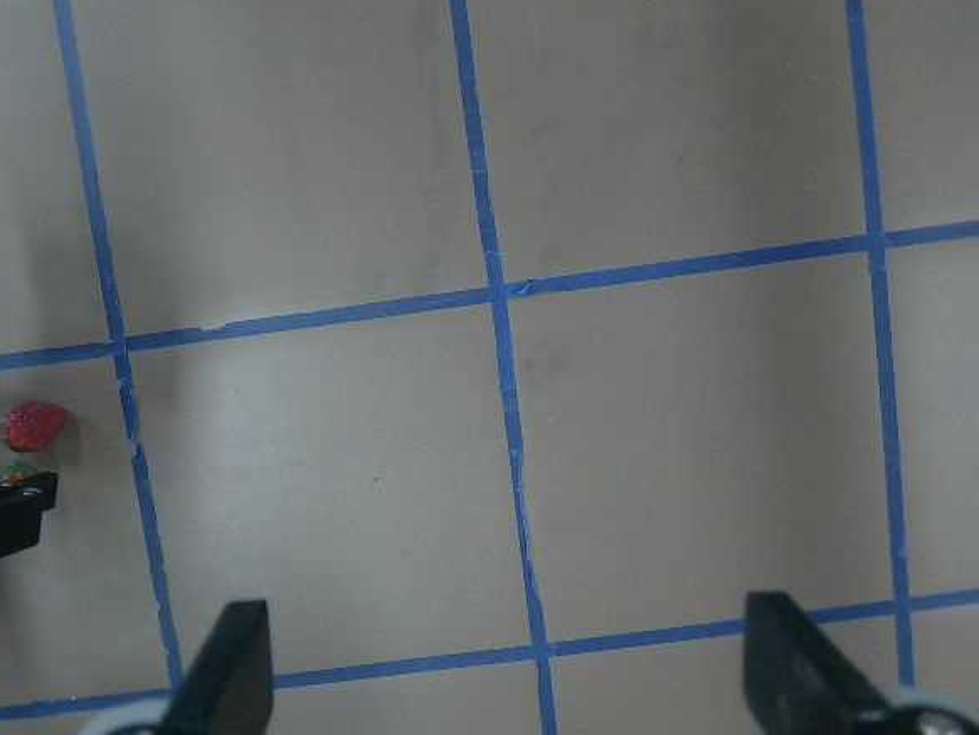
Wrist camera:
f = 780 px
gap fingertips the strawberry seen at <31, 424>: 413 millimetres.
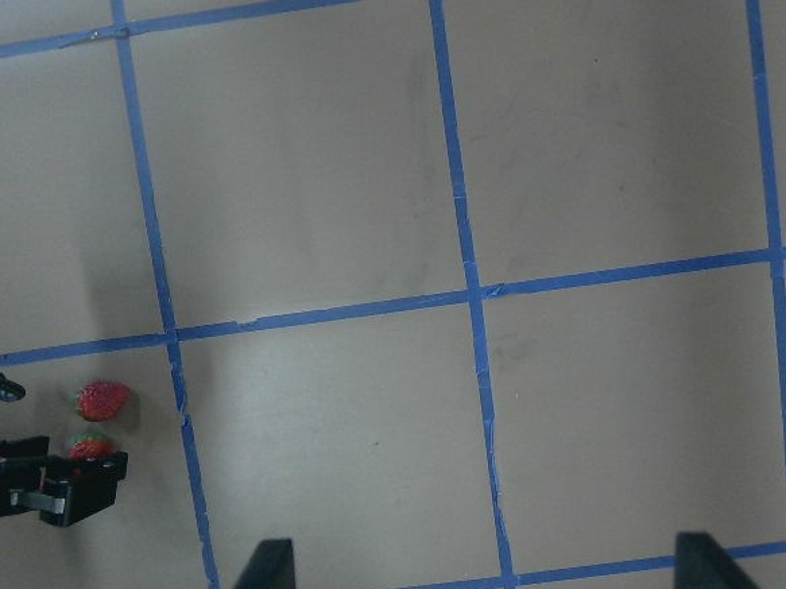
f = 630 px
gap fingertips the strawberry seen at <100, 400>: 415 millimetres.
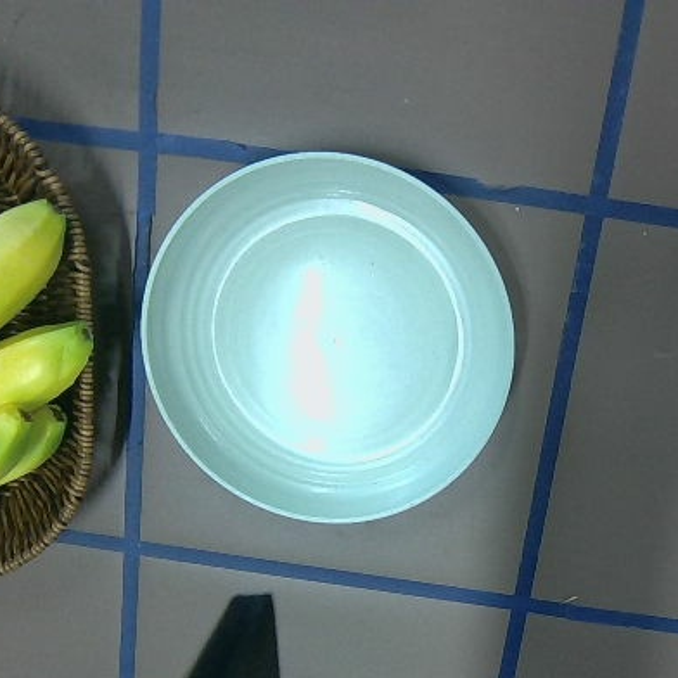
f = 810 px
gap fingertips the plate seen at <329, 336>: 307 millimetres.
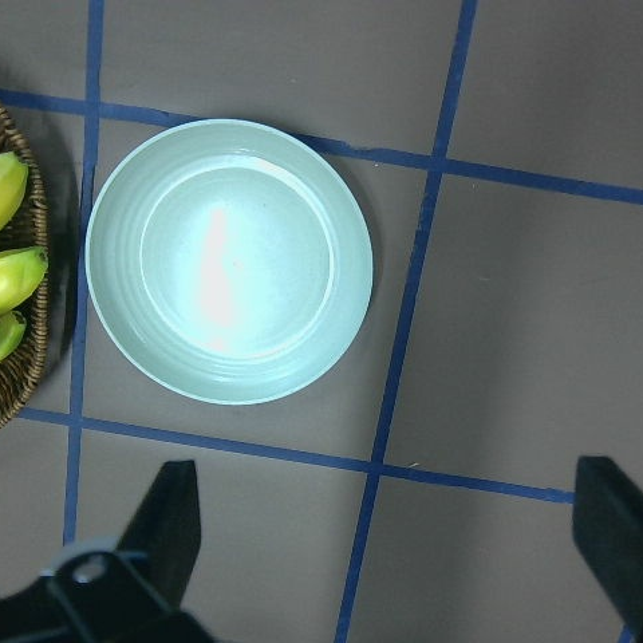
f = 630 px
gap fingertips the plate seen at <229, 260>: 311 millimetres.
